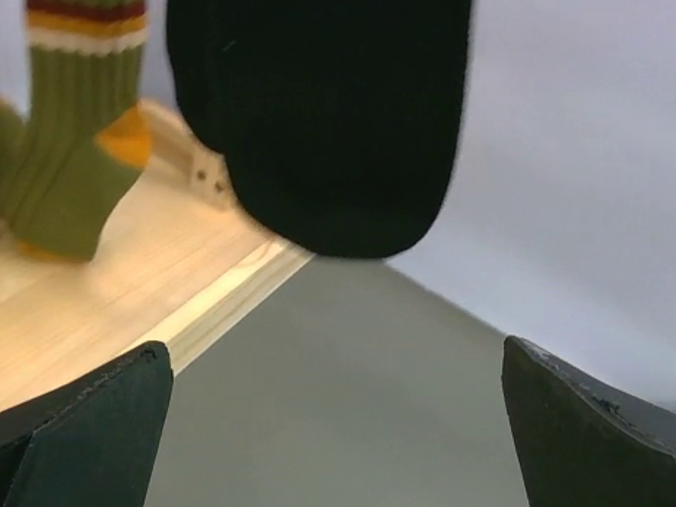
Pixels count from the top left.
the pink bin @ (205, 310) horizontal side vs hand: Pink bin not visible
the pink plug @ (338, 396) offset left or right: No pink plug in this image
